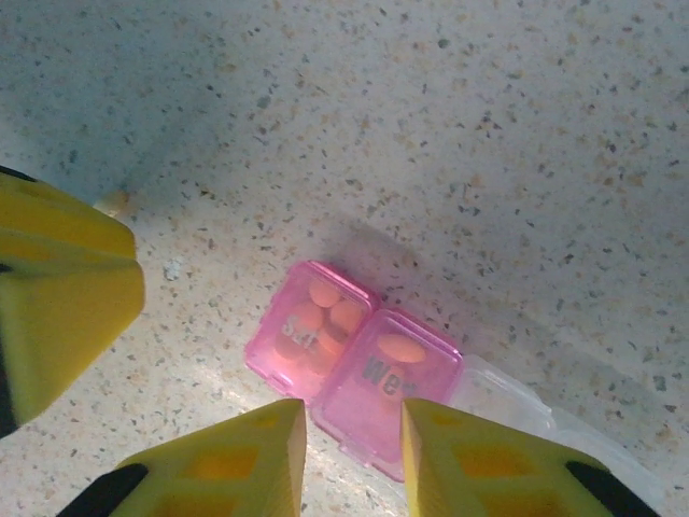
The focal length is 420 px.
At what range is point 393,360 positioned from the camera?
0.387ft

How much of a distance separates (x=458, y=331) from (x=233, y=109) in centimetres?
11.0

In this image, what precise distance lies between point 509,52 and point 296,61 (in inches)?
2.72

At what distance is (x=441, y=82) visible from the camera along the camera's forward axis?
133 mm

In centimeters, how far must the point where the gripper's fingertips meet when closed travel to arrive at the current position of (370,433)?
3.1

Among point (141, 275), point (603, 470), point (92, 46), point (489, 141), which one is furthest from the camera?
point (92, 46)

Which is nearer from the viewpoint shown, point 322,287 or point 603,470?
point 603,470

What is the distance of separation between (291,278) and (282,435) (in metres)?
0.060

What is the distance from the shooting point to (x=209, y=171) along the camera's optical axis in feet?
0.507

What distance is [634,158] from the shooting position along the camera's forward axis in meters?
0.121

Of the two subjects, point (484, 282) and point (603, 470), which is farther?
point (484, 282)

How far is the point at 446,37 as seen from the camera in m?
0.132

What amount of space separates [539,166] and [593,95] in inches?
0.97

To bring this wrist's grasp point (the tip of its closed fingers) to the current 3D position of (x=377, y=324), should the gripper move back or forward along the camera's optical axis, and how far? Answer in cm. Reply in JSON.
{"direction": "forward", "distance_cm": 2.7}

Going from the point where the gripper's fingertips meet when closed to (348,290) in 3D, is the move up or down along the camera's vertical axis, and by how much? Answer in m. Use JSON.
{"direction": "up", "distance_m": 0.027}

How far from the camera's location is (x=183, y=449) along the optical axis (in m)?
0.068

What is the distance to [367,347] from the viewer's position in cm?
12.0

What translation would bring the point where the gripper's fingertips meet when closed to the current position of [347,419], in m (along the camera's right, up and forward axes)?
(-0.001, -0.011, 0.029)

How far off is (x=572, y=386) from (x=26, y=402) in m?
0.142

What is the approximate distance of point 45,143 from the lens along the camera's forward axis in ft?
0.566

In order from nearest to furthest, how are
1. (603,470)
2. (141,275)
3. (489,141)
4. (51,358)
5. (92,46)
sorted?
(603,470) < (51,358) < (141,275) < (489,141) < (92,46)

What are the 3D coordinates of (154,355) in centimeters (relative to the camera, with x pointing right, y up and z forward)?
(-7.6, -3.7, 16.6)

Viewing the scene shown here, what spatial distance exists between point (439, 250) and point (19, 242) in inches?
4.39

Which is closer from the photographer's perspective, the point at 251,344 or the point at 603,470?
the point at 603,470

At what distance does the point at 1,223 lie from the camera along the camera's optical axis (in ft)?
0.365

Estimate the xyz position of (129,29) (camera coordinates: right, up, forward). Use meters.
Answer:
(-0.083, 0.089, 0.159)

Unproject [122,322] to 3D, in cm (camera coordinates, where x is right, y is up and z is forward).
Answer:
(-5.7, -1.5, 10.7)
